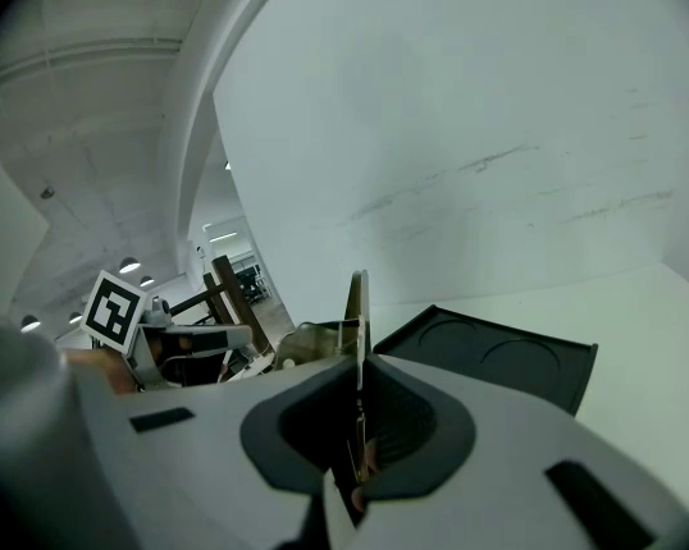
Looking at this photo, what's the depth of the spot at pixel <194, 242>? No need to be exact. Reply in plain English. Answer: From where the picture was taken, the spot at pixel <194, 242> is about 355 centimetres away.
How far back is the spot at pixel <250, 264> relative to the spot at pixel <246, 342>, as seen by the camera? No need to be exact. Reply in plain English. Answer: The offset in depth of the spot at pixel <250, 264> relative to the spot at pixel <246, 342> is 441 centimetres.
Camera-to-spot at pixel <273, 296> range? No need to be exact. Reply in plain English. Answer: The spot at pixel <273, 296> is at a depth of 456 centimetres.
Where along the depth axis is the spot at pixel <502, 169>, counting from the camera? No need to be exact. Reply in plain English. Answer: In camera coordinates, the spot at pixel <502, 169> has a depth of 26 centimetres.
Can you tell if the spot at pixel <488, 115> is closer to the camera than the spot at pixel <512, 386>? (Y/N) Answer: N.
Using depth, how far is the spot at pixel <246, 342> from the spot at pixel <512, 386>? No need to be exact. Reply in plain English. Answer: Taking depth into account, the spot at pixel <246, 342> and the spot at pixel <512, 386> are 29 centimetres apart.
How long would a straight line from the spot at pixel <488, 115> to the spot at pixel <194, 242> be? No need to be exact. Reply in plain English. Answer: The spot at pixel <194, 242> lies at a distance from the spot at pixel <488, 115> of about 479 centimetres.
